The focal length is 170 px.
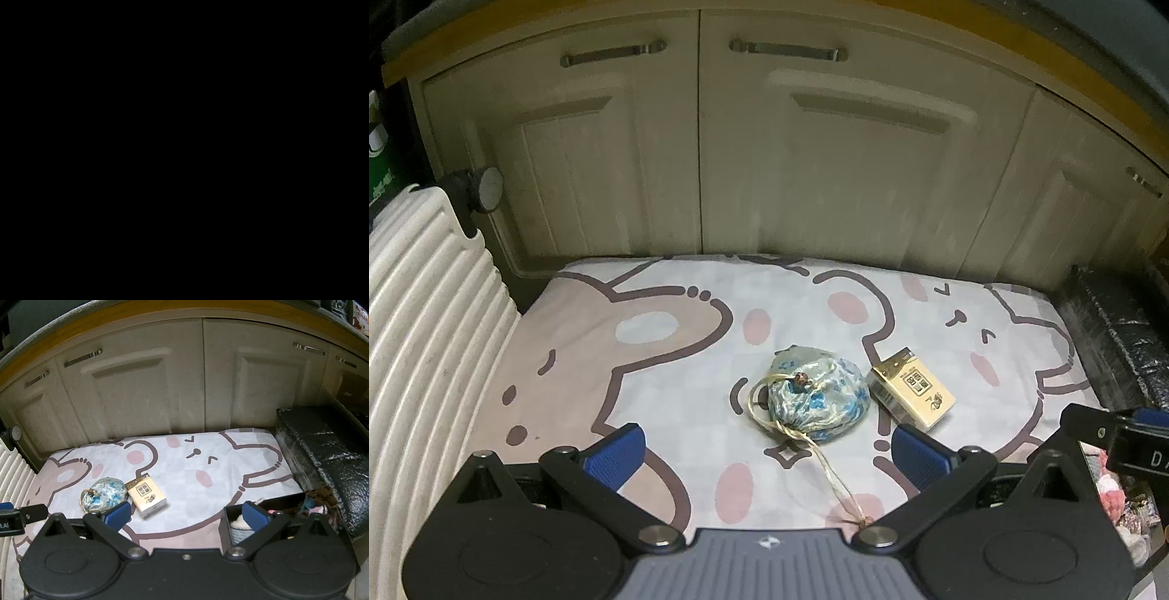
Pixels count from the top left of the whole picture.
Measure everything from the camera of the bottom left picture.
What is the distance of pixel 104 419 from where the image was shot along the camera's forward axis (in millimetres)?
417

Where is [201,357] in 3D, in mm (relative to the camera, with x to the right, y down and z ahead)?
(32, -213, 322)

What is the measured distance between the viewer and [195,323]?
264 mm

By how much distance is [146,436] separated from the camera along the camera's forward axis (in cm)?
45.2

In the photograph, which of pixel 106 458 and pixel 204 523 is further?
pixel 106 458

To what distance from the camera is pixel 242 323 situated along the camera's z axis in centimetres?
26.1

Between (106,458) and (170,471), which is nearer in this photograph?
(170,471)

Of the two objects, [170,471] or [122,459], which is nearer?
[170,471]

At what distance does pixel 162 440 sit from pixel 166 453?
0.049 meters

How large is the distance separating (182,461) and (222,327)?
1.009 ft

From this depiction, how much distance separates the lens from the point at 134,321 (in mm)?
245

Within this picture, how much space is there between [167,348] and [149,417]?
0.183m

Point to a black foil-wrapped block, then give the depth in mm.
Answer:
[322, 457], 259 mm

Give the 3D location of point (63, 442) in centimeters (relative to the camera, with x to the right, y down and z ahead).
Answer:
(-40.7, -4.6, 45.6)

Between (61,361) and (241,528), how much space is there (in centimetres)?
50.1

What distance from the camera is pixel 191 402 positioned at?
1.317 ft

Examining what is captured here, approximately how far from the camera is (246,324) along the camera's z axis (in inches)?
10.29

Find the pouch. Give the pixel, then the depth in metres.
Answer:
(104, 495), 0.290 metres

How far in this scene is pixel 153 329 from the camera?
26.8 cm
